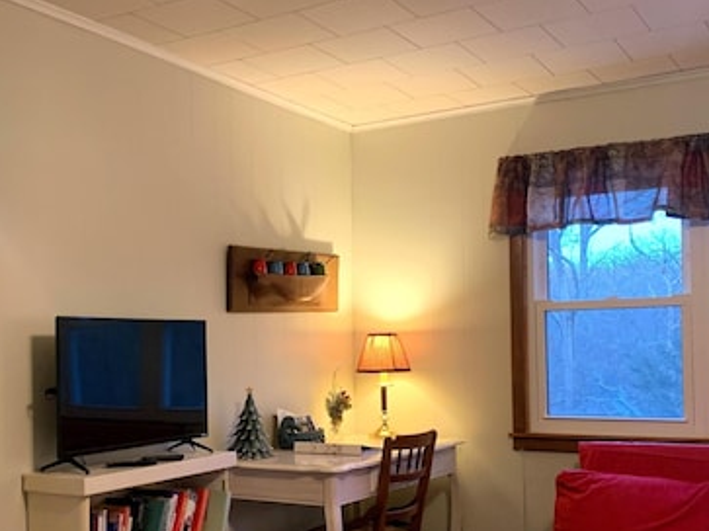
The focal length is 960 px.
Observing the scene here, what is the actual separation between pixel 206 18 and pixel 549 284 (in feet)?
6.92

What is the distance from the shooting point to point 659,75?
14.3 ft

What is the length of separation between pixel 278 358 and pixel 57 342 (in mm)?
1566

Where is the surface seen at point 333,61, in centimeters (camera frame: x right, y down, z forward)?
(-9, -82, 395)

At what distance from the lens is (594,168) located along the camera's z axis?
175 inches

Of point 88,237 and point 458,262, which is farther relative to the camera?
point 458,262

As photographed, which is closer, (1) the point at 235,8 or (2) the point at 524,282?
(1) the point at 235,8

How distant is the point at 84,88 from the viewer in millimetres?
3367

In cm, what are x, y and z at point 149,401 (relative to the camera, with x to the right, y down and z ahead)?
(-73, 48, 333)

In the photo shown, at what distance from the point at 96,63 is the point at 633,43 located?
2.05 meters

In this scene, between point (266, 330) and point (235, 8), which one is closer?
point (235, 8)

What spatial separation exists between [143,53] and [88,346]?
1228mm

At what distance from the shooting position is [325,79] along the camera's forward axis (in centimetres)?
419

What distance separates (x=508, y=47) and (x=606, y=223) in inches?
39.8

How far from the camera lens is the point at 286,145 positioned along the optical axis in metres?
4.53

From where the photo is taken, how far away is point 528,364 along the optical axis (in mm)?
4555

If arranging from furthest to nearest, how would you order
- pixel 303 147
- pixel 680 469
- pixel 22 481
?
pixel 303 147 > pixel 680 469 > pixel 22 481

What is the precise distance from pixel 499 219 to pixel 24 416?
2483 millimetres

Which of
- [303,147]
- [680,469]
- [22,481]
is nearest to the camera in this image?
[22,481]

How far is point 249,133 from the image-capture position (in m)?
4.27

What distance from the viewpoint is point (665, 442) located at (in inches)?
167

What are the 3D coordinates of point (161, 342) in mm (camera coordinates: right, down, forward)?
(-700, 278, 3408)

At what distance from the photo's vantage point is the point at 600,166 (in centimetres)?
443
